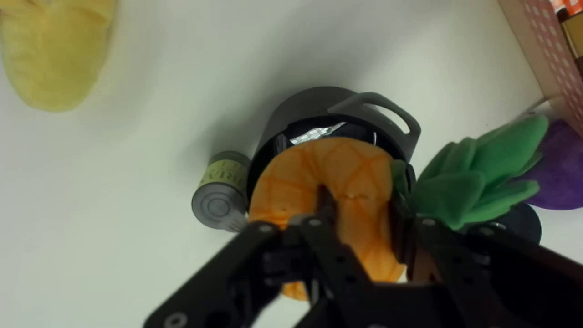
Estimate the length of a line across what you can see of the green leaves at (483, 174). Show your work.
Real span ≈ 3.5 cm
Edge pixels: (471, 138), (497, 216)
Span in the image = √((497 - 471)² + (216 - 138)²) = 82 px
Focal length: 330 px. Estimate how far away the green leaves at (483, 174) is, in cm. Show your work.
Distance from the camera = focal length × real span / span in the image = 330 × 3.5 / 82 = 14.1 cm
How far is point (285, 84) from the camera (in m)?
0.287
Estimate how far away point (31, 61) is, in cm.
22.0
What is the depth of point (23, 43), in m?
0.215
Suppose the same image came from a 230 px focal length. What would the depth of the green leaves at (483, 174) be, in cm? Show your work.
Distance from the camera = focal length × real span / span in the image = 230 × 3.5 / 82 = 9.8 cm
